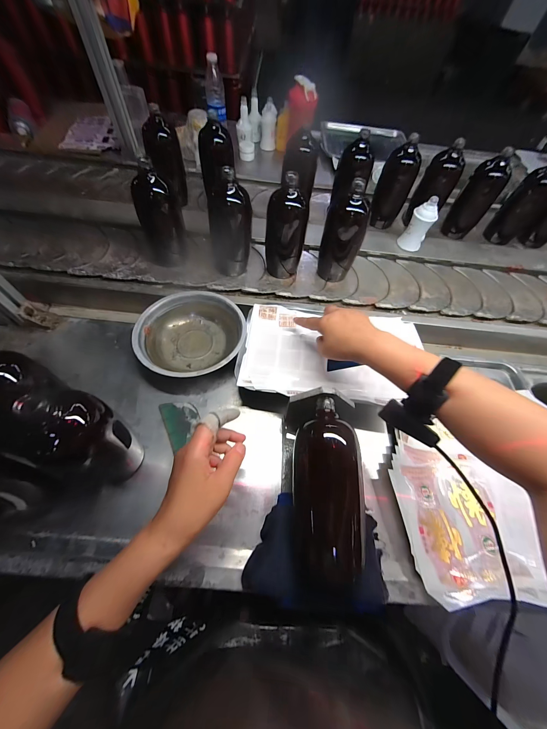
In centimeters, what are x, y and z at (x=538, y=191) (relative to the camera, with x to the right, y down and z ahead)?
(67.9, -44.5, 67.3)

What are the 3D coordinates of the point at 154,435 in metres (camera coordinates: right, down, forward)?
(-0.200, 0.119, 0.441)

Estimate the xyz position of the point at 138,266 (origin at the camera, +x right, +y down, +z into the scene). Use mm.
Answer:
(-326, -237, 632)

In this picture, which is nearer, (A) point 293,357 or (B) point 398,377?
(B) point 398,377

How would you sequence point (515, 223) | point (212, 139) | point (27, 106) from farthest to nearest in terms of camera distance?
point (27, 106)
point (515, 223)
point (212, 139)

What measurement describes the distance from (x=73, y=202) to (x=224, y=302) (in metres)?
0.596

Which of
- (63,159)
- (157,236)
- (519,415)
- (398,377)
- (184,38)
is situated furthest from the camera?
(184,38)

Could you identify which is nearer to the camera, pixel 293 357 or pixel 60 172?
pixel 293 357

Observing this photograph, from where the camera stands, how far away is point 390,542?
384 mm

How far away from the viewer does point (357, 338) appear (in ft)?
1.162

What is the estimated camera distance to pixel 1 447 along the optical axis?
29.8 centimetres

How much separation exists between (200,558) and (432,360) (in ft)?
1.291

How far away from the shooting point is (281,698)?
0.687ft

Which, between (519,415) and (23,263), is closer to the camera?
(519,415)

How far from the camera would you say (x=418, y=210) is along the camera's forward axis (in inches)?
25.19

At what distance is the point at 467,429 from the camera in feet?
0.873

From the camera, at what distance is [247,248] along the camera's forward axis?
58.4cm

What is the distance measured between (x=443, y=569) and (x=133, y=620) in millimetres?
383

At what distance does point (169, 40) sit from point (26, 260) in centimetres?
170.4

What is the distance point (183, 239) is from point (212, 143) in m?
0.265

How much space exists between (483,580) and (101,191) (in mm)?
1209

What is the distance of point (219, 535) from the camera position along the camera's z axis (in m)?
0.374

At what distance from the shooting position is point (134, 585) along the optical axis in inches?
9.53
